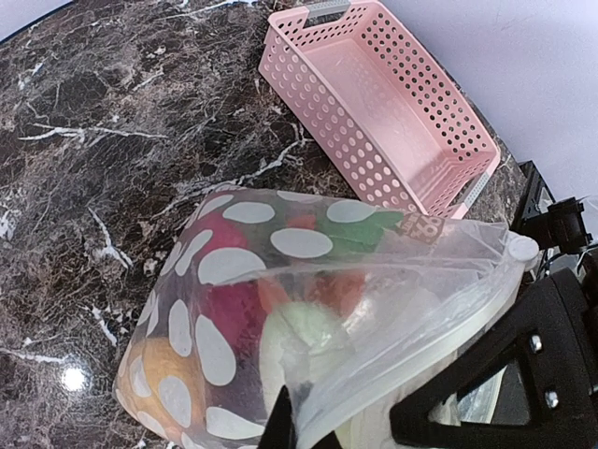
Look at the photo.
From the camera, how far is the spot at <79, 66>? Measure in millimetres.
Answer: Estimated at 286 mm.
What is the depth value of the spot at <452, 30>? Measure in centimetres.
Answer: I'd estimate 51.2 cm.
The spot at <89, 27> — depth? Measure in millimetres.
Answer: 300 mm or so.
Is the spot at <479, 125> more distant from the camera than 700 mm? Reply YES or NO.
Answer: NO
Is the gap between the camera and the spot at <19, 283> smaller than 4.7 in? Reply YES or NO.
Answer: NO
